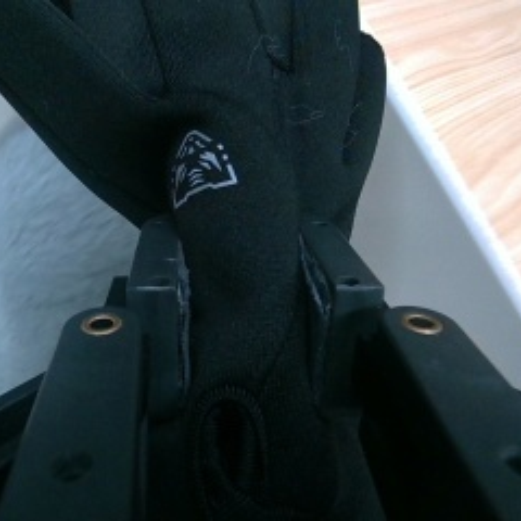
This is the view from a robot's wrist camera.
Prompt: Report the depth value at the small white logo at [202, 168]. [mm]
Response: 99 mm

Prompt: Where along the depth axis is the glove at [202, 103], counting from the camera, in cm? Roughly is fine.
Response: 10 cm

